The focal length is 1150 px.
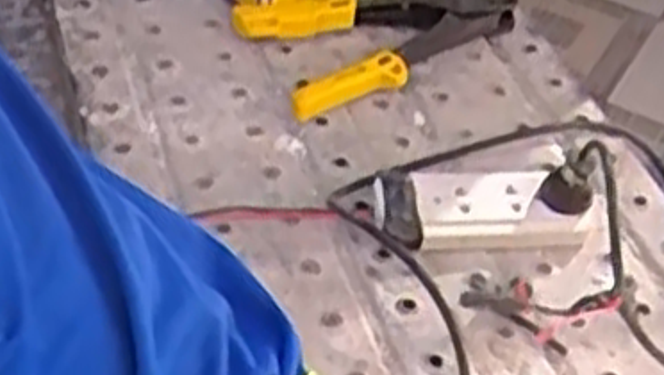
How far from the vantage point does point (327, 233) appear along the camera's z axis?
829 millimetres

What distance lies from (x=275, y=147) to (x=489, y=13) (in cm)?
26.0

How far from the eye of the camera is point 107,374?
0.32m

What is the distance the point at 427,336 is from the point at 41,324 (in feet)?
1.59

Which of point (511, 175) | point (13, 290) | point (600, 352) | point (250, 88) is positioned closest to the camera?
point (13, 290)

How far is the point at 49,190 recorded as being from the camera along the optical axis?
30.7 cm

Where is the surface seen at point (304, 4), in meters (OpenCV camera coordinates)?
(-0.024, -0.159, 1.010)

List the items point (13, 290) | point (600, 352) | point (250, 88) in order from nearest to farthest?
1. point (13, 290)
2. point (600, 352)
3. point (250, 88)

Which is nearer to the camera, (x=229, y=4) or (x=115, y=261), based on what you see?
(x=115, y=261)

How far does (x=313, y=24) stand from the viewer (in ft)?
3.31

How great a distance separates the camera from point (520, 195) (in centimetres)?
85.0

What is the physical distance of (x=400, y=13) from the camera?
1.05 m

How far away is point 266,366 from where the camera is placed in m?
0.36

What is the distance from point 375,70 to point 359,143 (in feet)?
0.25

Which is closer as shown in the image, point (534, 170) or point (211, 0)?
point (534, 170)

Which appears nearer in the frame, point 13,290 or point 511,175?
point 13,290

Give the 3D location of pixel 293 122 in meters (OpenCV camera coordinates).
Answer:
(-0.031, -0.052, 0.928)

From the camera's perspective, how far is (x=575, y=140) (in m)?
0.95

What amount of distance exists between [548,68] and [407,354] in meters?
0.36

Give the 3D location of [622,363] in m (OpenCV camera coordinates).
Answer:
(0.194, 0.117, 0.770)

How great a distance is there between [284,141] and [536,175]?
7.74 inches

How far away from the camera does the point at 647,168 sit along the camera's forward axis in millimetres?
946

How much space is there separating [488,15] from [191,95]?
28.6 centimetres
